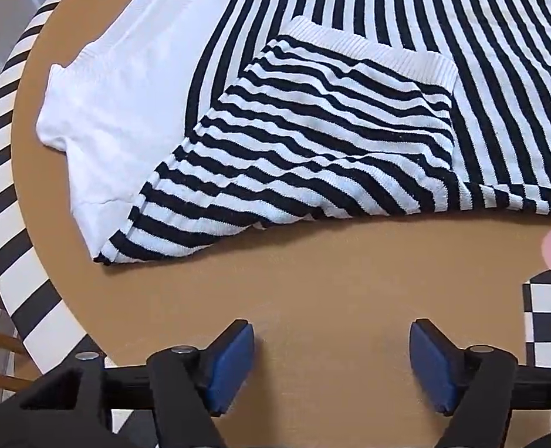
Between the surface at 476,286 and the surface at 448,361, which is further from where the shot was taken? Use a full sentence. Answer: When the surface at 448,361 and the surface at 476,286 are compared by camera distance, the farther is the surface at 476,286.
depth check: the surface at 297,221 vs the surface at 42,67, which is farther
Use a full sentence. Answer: Between the surface at 297,221 and the surface at 42,67, the object deeper in the scene is the surface at 42,67.
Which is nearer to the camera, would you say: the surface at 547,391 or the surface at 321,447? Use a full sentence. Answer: Of the surface at 547,391 and the surface at 321,447, the one in front from the camera's view is the surface at 547,391.
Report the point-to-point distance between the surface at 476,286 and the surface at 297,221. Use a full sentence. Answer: From the surface at 476,286 to the surface at 297,221 it is 8.2 cm.
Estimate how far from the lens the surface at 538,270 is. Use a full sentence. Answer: The estimated depth of the surface at 538,270 from the camera is 16.1 cm.
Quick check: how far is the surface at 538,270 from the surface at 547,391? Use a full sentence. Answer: In the real scene, the surface at 538,270 and the surface at 547,391 are separated by 10.2 cm, point to point.
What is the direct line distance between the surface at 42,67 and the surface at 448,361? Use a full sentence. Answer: The distance separating the surface at 42,67 and the surface at 448,361 is roughly 36.0 cm.
